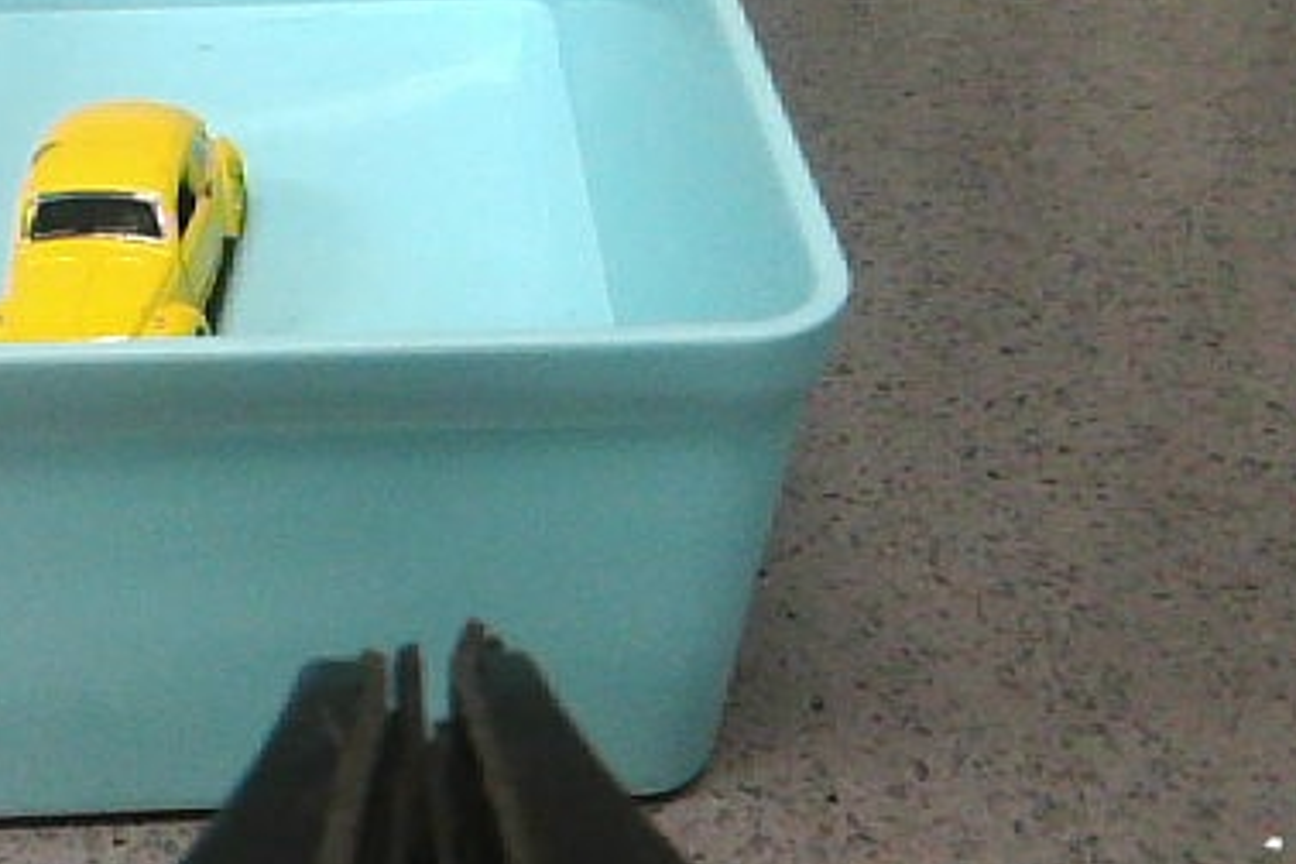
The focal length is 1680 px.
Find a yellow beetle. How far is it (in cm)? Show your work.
Position in the image: (132, 197)
Edges: (23, 205), (222, 269)
Span in pixels = √((222 - 23)² + (269 - 205)²) = 209 px
Real span ≈ 4.6 cm
Depth = focal length · real span / span in pixels = 1680 · 4.6 / 209 = 37.0 cm
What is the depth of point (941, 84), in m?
0.472
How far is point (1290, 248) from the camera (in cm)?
40.2
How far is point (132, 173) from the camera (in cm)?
36.2
